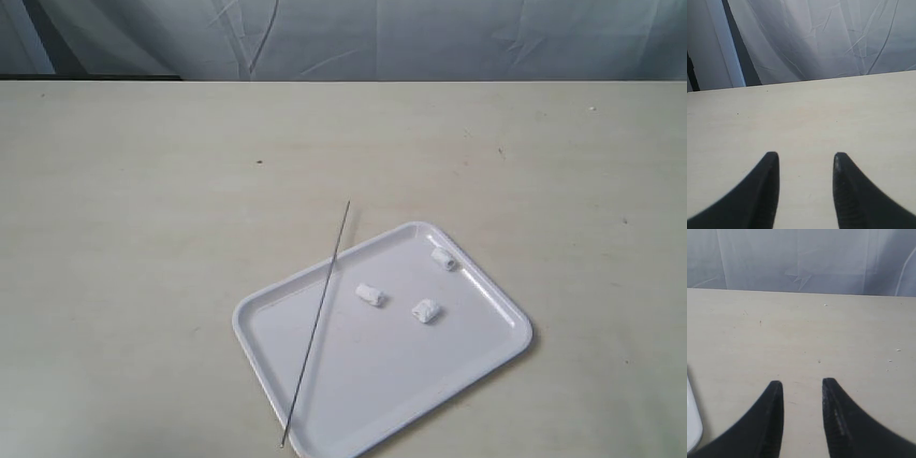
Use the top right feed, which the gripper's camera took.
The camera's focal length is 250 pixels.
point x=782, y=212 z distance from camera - 332 mm.
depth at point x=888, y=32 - 740 mm.
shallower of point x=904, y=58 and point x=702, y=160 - Point x=702, y=160.
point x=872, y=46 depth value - 767 mm.
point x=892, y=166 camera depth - 372 mm.
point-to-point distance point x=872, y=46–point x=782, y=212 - 603 mm.
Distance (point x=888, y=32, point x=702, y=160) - 614 mm.
